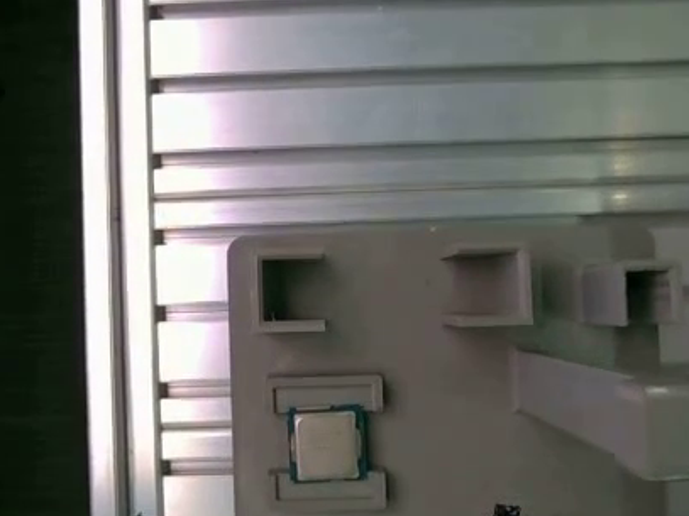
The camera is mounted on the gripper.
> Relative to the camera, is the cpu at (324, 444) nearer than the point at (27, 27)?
Yes.
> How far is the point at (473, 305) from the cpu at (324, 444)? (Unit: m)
0.103
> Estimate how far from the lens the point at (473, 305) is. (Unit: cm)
34.7
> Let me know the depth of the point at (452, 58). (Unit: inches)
14.2
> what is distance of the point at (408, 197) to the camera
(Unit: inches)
14.0
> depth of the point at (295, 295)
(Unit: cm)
34.1
